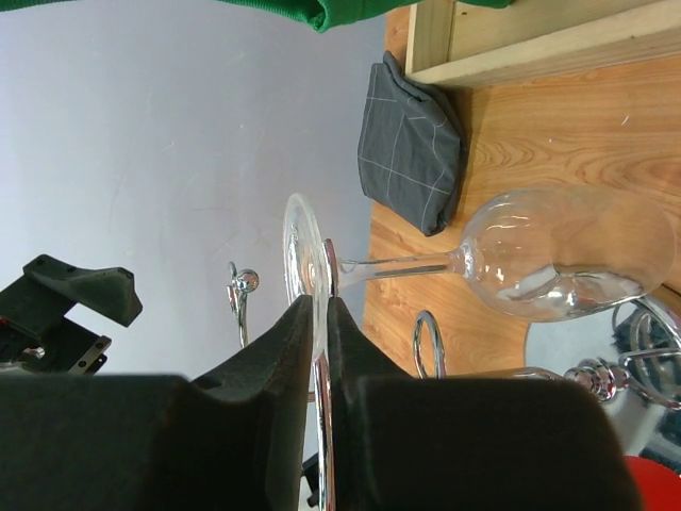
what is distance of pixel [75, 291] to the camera approx. 13.5in
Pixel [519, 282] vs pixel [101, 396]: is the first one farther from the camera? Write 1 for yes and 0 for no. 1
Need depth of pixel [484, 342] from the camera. approx. 16.9in
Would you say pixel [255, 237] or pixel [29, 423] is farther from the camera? pixel [255, 237]
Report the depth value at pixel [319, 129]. approx. 27.7in
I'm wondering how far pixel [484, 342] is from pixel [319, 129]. approx. 17.6in
